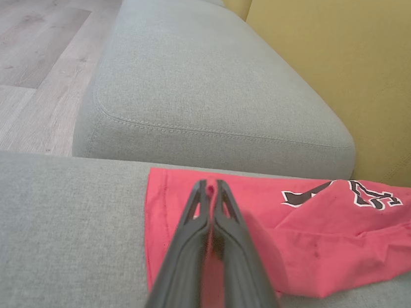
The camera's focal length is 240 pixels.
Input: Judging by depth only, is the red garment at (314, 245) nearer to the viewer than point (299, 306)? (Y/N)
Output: N
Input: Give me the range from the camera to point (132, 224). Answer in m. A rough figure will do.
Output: Approx. 0.19 m
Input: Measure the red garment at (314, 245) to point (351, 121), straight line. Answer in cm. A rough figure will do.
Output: Approx. 50 cm
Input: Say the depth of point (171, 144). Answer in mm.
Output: Approx. 385 mm
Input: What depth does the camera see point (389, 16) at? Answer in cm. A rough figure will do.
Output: Approx. 53 cm
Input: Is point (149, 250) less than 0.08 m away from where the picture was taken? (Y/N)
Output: N
